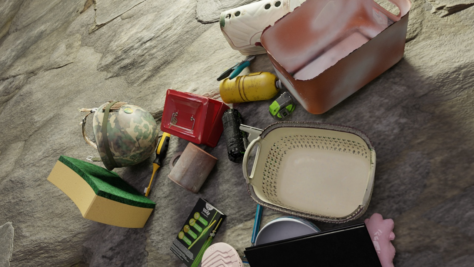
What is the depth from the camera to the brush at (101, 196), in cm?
93.3
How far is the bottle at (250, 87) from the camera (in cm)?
87.4
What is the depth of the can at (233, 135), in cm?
86.0
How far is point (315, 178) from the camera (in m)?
0.608
